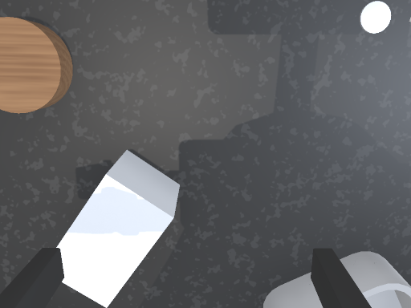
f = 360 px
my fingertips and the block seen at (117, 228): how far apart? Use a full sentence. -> Measured at the fingertips, my distance to the block seen at (117, 228) is 82 millimeters.
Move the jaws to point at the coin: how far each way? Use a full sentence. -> The gripper is lined up with the coin once it moves 113 millimeters right and 94 millimeters up.
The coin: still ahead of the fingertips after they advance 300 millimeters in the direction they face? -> No
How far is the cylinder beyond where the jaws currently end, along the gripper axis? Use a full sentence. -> Looking down the gripper's axis, the fingertips are behind the cylinder by 104 millimeters.
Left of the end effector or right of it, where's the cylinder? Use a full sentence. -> The cylinder lies to the gripper's left.
